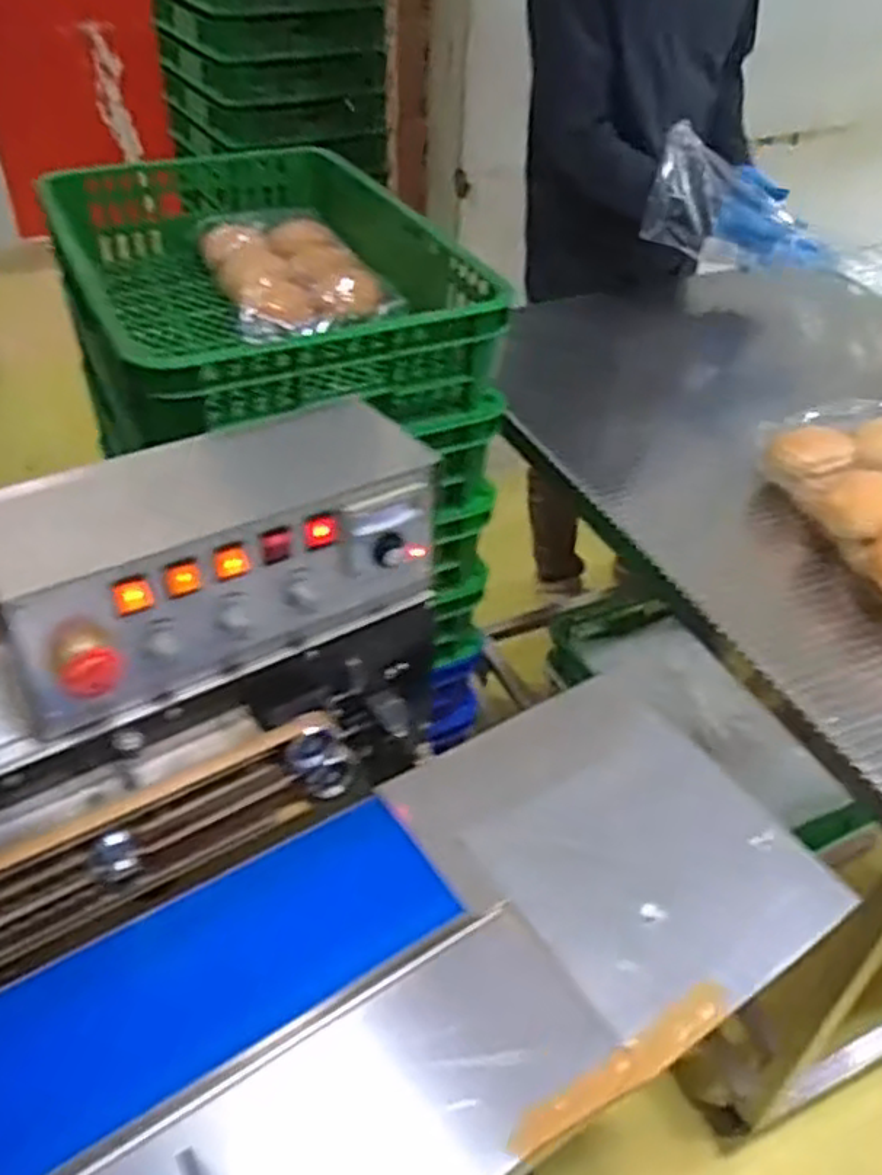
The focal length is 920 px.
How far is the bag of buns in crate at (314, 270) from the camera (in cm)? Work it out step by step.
Opposite edges: (199, 239), (403, 305)
Actual size ≈ 30.2 cm
Size in pixels = √((403 − 199)² + (305 − 239)²) = 214 px
Depth = focal length × actual size / size in pixels = 920 × 30.2 / 214 = 129.8 cm
